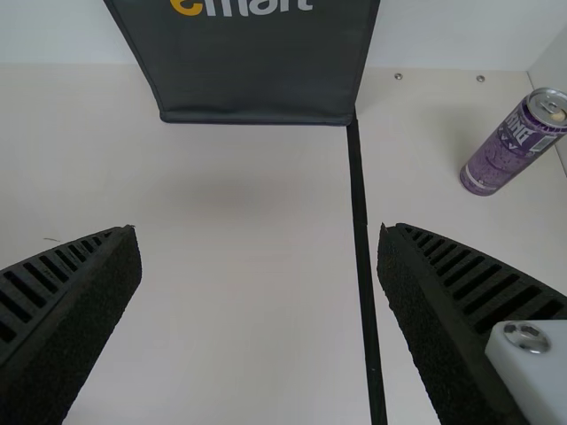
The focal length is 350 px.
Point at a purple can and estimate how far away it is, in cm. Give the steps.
Location: (514, 142)
Endpoints: (501, 123), (532, 161)
Span in the image = √((532 − 501)² + (161 − 123)²) = 49 px
Actual span ≈ 5.8 cm
Depth = focal length × actual span / span in the image = 350 × 5.8 / 49 = 41.4 cm
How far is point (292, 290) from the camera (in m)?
0.432
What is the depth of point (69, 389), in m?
0.075
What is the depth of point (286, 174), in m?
0.502
